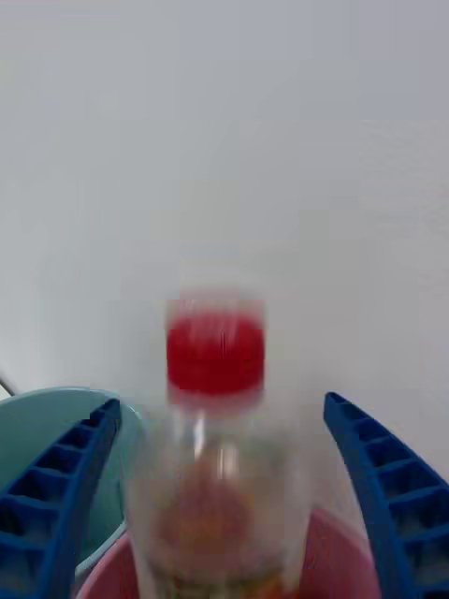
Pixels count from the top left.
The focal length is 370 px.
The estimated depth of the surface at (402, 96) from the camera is 13.2 centimetres.
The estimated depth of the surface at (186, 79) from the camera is 18.9 centimetres.
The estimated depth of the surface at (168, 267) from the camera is 24.2 centimetres.
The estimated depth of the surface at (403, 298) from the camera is 15.1 centimetres.
